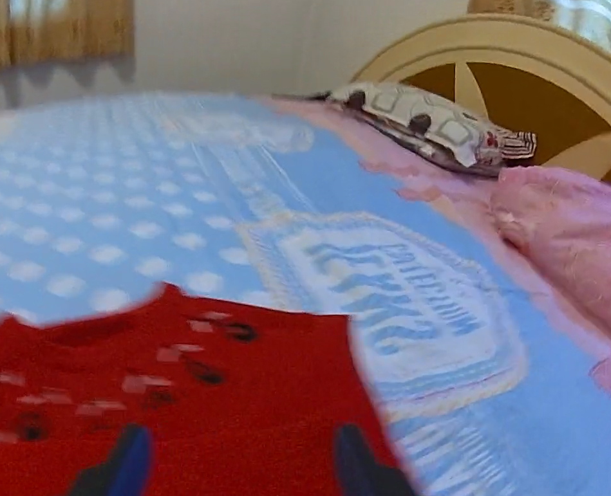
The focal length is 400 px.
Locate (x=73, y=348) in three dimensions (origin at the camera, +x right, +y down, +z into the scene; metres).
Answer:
(-0.173, 0.070, 0.250)

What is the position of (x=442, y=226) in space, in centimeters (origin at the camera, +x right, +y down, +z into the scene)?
(22.2, -4.1, 61.3)

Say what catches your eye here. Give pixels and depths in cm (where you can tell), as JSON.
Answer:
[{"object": "round headboard", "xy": [572, 85]}, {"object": "light blue printed sheet", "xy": [122, 201], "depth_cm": 46.8}, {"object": "patterned pillow", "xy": [431, 125], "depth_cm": 99.2}]

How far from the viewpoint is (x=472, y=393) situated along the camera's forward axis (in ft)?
1.02

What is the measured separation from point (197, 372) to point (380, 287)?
0.23m

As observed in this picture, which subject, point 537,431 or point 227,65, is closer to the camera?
point 537,431

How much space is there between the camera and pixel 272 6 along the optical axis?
1.85 m

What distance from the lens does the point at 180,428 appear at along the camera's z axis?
0.710 ft

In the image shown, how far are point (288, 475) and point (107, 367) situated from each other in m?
0.15

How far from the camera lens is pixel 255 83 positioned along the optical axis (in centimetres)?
206.9

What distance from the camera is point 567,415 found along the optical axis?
301mm

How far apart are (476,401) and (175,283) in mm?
293

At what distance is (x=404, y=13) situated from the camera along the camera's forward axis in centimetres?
142.0

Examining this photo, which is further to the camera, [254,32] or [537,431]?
[254,32]

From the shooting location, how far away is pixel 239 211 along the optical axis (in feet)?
1.62

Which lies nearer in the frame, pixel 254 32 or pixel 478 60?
pixel 478 60

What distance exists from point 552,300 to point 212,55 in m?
1.93

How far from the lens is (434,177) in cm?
84.8
